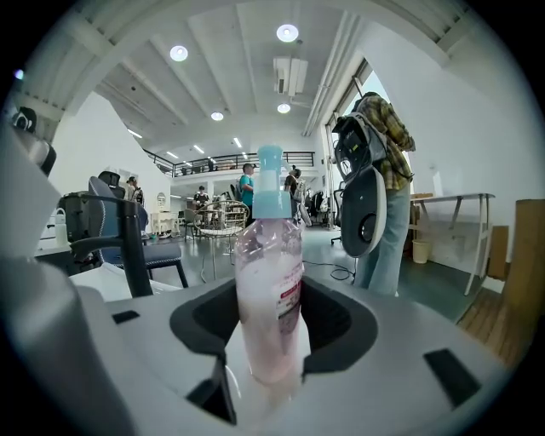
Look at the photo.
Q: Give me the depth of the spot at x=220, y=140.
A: 580.8 centimeters.
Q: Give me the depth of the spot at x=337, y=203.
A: 205.3 centimeters.
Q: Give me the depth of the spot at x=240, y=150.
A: 600.1 centimeters.
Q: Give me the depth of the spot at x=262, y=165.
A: 9.4 centimeters.
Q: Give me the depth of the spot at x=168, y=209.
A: 412.0 centimeters.
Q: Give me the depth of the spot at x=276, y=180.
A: 9.3 centimeters.
